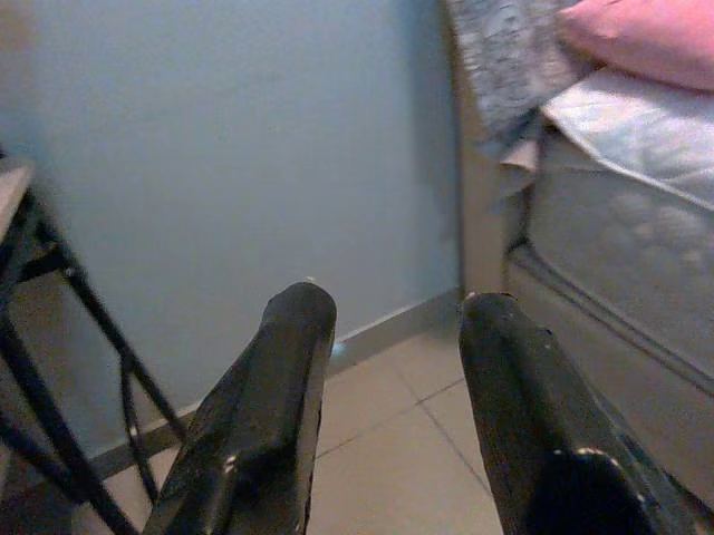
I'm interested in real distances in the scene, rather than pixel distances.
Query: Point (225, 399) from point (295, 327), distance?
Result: 0.7 inches
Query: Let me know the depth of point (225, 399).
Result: 2.5 inches
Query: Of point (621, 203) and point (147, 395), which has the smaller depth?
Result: point (621, 203)
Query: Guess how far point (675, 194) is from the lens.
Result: 20.8 inches
